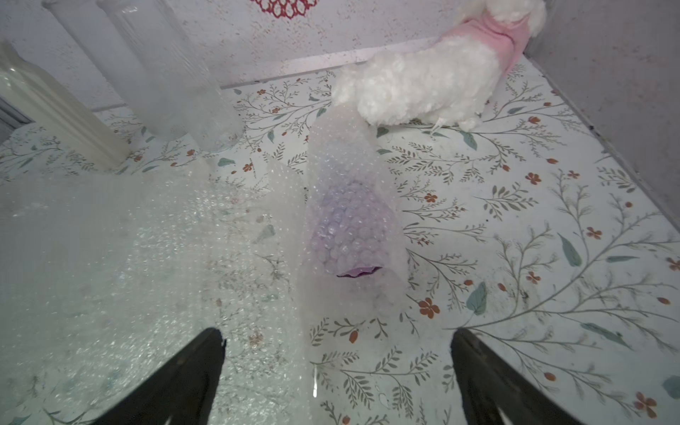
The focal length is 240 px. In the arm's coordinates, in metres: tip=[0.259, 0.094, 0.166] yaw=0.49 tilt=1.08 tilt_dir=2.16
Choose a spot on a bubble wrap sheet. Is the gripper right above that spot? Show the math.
Bubble wrap sheet: pixel (138, 260)
Where the gripper would land: (369, 368)
Offset right in the image ≈ -0.301 m
Offset up in the image ≈ 0.115 m
Image right, in the arm's axes = (cos(yaw), sin(yaw)) = (cos(0.49), sin(0.49)) = (0.882, 0.471)
Image up, in the arm's axes = (-sin(yaw), cos(yaw)) = (-0.471, 0.882)
Move = offset right · image right + offset up · image up = -0.301 · (0.882, 0.471) + 0.115 · (-0.471, 0.882) = (-0.320, -0.040) m
Target = tip + move = (0.259, 0.094) + (-0.320, -0.040) = (-0.061, 0.054) m
Distance to move = √((-0.320)² + (-0.040)²) = 0.322 m
Lined up (within 0.02 m)? 0.322 ≥ 0.02, so no
